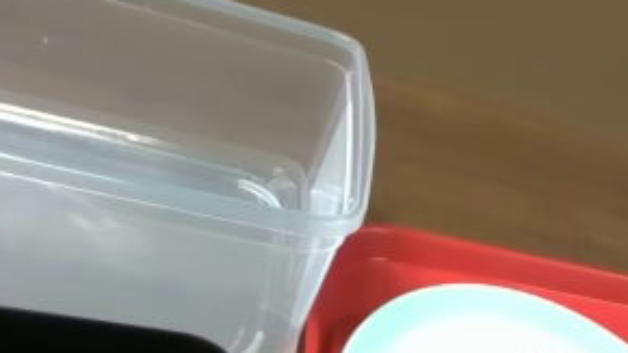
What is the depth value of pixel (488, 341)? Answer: 35.4 cm
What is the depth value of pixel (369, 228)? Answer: 38.7 cm
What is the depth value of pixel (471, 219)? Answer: 44.8 cm
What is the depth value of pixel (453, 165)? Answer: 50.3 cm
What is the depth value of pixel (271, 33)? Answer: 38.0 cm
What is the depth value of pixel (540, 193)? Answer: 49.9 cm
